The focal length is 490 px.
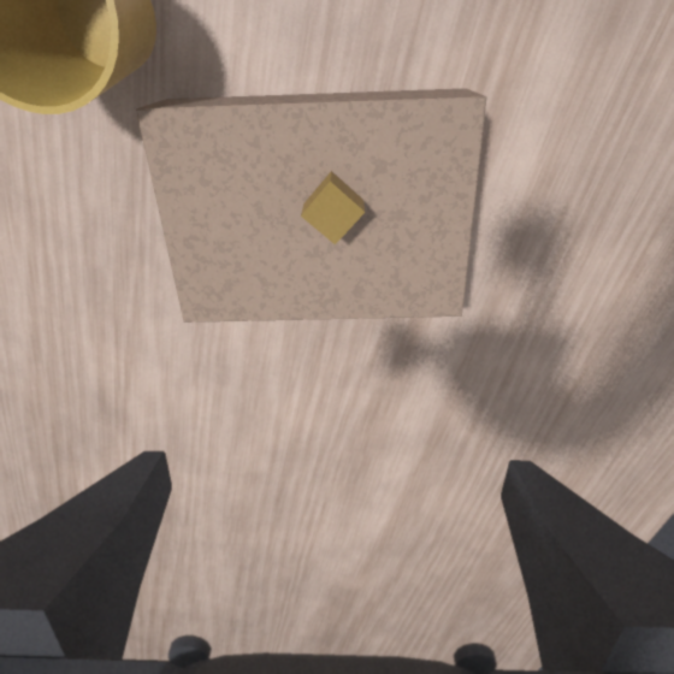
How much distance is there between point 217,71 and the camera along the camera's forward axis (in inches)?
10.51

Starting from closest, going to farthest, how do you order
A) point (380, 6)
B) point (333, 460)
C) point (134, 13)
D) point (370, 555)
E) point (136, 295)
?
point (134, 13)
point (380, 6)
point (136, 295)
point (333, 460)
point (370, 555)

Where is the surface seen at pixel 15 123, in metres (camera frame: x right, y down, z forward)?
(-0.186, -0.123, 0.282)

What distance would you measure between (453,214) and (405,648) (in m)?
0.533

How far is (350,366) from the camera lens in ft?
1.204

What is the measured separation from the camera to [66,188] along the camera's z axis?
0.987 ft

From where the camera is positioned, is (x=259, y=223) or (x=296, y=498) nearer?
(x=259, y=223)

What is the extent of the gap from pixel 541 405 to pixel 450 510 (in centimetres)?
13.7

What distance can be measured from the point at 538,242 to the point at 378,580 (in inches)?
14.83

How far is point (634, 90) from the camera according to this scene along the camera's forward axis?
269mm

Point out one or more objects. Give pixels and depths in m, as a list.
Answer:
- cup (70, 49): 0.254 m
- box (264, 182): 0.250 m
- cube (332, 208): 0.234 m

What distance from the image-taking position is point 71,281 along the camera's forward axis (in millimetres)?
334

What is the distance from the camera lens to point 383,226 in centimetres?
26.1

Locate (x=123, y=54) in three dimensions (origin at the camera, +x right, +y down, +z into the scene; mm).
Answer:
(-89, -118, 204)

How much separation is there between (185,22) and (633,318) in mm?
335

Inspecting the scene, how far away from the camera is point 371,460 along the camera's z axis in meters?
0.417

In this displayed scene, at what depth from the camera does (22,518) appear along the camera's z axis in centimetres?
46.3
